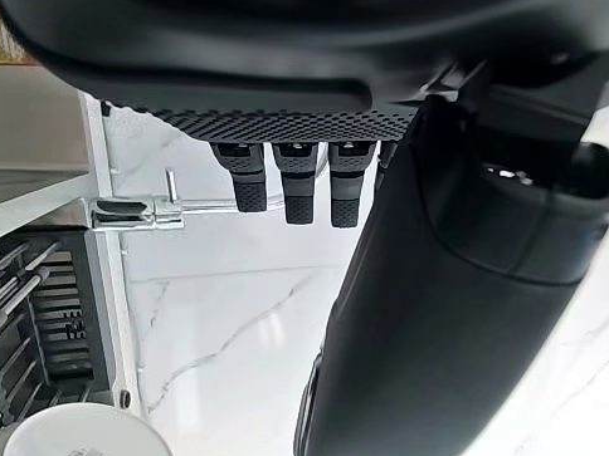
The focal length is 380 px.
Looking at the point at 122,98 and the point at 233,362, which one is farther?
the point at 233,362

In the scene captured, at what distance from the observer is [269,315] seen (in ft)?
2.199

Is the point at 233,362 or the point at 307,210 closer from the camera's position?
the point at 307,210

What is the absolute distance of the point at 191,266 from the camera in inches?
24.28

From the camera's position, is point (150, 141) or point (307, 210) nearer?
point (307, 210)

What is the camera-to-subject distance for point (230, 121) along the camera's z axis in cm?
9.5

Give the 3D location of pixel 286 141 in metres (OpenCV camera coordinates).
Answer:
(-0.006, -0.030, 0.131)

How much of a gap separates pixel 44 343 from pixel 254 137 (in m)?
0.488

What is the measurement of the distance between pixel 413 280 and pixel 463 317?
1.0 cm

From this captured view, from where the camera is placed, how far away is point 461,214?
0.056 meters

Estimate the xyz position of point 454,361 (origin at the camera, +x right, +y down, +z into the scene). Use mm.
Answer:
(27, 24, 68)

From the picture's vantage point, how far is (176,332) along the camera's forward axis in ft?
2.100

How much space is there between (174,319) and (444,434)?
611 mm

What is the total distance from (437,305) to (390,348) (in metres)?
0.014

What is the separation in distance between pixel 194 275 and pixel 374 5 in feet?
2.010

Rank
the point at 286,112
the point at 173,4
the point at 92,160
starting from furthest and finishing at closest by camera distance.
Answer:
the point at 92,160, the point at 286,112, the point at 173,4

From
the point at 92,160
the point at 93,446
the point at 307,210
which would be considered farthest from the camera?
the point at 92,160

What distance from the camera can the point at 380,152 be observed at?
6.16 inches

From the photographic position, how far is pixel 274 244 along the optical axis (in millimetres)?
633

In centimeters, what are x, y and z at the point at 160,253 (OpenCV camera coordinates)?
(-22.0, 3.8, 60.2)

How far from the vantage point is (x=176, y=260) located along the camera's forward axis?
61.0 cm

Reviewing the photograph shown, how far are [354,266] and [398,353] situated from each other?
19 mm

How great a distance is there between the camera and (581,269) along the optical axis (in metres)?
0.057
